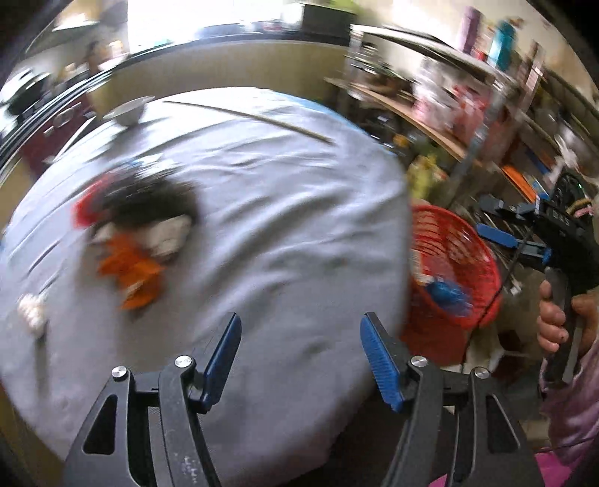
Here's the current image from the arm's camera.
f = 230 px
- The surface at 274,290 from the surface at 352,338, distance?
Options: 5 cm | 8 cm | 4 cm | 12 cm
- 8 cm
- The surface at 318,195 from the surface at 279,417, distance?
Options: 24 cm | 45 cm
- 24 cm
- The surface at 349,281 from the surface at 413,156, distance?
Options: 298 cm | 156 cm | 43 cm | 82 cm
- 82 cm
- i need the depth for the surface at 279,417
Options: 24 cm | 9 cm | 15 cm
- 15 cm
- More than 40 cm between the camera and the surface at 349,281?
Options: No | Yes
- No
